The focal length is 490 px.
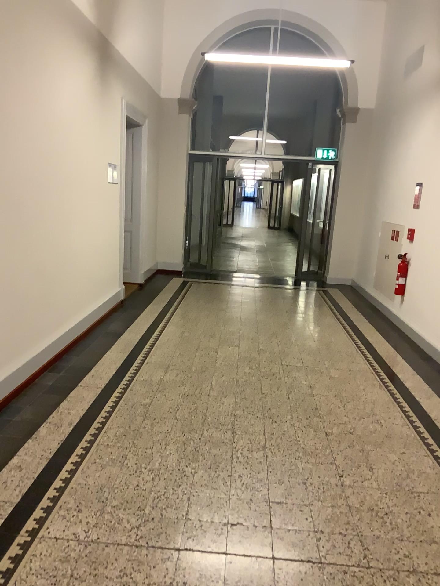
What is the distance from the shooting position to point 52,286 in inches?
157

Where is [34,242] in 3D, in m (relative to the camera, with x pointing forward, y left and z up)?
(3.58, 1.36, 0.32)

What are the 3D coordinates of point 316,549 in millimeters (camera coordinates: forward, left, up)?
(2125, -423, -1147)

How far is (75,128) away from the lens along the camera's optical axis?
434cm

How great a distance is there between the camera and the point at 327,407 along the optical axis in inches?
141

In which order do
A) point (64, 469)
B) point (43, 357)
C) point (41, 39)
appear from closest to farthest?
point (64, 469)
point (41, 39)
point (43, 357)

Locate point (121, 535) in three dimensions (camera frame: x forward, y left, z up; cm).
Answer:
(213, 43, -109)

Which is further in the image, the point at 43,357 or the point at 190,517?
the point at 43,357

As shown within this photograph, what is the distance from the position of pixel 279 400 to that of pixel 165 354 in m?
1.27

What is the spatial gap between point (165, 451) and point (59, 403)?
0.94m

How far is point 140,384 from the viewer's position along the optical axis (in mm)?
3766

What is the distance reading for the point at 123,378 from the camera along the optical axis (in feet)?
12.7

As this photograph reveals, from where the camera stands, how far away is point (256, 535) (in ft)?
7.17

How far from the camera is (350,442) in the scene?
3.09 meters

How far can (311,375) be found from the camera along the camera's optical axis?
4.20m

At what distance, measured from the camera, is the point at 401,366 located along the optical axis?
4496mm

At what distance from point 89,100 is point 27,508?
3.77 metres

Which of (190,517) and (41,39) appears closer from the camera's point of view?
(190,517)

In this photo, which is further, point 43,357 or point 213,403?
point 43,357

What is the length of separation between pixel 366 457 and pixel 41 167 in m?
3.00

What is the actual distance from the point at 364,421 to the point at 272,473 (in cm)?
100

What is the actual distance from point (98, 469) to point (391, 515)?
1520 millimetres

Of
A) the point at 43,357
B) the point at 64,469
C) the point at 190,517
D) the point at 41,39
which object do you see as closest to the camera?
the point at 190,517
